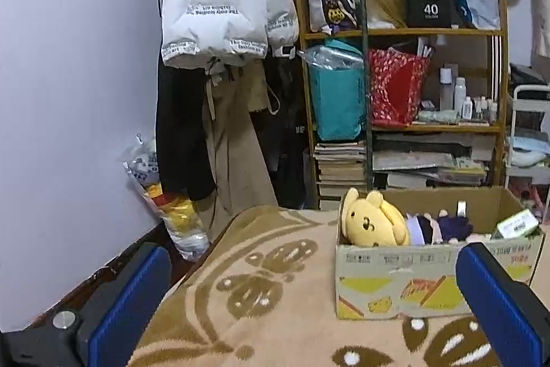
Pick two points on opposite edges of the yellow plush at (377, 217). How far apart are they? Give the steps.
Actual size ~ 7.1 cm
Edges: (341, 217), (403, 217)
Size in the image = 403 - 341 = 62 px
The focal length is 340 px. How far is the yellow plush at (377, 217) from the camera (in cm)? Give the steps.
Distance = focal length * actual size / size in the image = 340 * 7.1 / 62 = 38.9 cm
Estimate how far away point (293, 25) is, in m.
1.04
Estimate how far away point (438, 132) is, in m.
1.14
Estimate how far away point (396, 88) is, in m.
1.08
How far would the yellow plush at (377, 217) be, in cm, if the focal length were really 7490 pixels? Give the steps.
Distance = focal length * actual size / size in the image = 7490 * 7.1 / 62 = 857.7 cm
